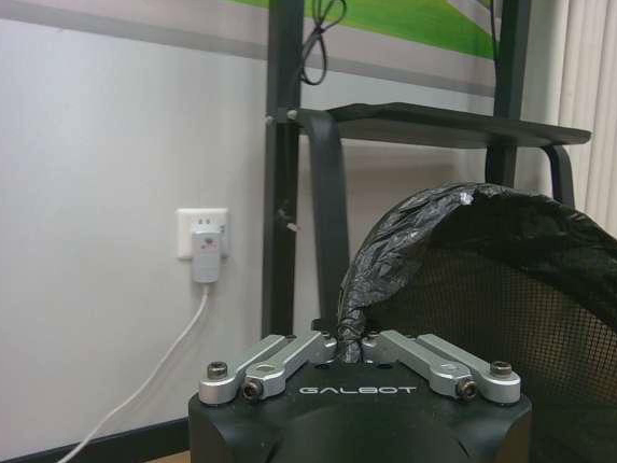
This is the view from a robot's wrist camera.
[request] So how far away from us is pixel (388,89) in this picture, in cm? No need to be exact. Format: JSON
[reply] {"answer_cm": 85}
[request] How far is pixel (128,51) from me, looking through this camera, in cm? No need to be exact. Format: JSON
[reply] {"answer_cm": 64}
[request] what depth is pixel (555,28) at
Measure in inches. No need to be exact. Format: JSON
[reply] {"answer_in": 34}
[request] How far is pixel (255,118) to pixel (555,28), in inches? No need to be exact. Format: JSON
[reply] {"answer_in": 26}
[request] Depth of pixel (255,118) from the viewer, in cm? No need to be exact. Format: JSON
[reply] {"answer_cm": 74}
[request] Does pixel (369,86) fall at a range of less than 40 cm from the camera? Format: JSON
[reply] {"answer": false}
